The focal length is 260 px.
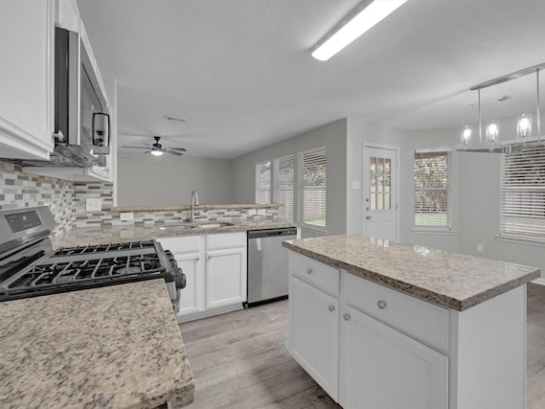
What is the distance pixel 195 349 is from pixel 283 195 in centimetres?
388

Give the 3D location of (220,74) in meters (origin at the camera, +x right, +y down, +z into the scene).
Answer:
(-0.50, -1.25, 2.46)

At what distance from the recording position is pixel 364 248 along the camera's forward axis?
157 centimetres

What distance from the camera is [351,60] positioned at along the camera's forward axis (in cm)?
222

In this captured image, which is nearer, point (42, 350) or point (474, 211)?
point (42, 350)

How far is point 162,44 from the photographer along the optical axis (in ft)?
6.44

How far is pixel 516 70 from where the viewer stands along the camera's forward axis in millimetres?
2395

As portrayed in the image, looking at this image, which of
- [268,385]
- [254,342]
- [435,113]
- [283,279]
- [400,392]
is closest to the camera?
[400,392]

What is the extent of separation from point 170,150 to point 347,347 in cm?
473

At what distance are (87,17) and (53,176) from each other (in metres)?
1.06

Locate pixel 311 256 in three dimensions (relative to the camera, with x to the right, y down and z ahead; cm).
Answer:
(22, 30, 150)

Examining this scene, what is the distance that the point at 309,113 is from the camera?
144 inches

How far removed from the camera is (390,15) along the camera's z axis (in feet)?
5.52

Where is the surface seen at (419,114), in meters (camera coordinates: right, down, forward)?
(2.06, -1.27, 3.70)

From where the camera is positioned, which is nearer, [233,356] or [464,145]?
[233,356]

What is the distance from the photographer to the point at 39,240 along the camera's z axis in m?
1.30

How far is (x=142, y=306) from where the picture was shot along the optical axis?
0.76 meters

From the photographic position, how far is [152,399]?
422 mm

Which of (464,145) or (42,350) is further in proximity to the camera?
(464,145)

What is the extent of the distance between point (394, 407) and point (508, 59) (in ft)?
9.04

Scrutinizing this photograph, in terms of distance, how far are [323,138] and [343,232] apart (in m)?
1.58

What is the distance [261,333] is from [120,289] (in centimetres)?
163

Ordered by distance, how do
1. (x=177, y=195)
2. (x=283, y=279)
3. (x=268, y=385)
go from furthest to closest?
(x=177, y=195) > (x=283, y=279) > (x=268, y=385)
